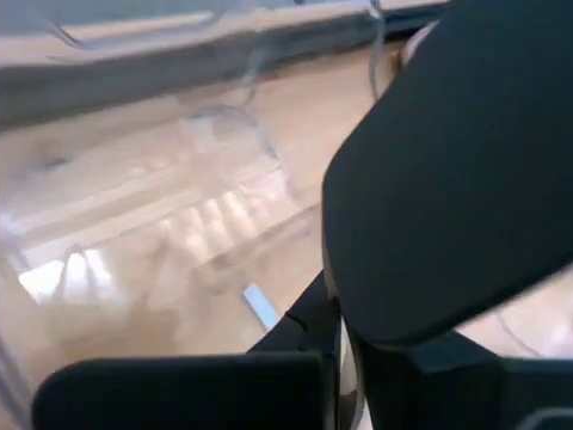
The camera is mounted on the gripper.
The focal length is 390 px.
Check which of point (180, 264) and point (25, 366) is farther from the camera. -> Point (180, 264)
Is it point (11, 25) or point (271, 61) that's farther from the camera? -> Point (271, 61)
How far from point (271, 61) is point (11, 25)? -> Approx. 5 in
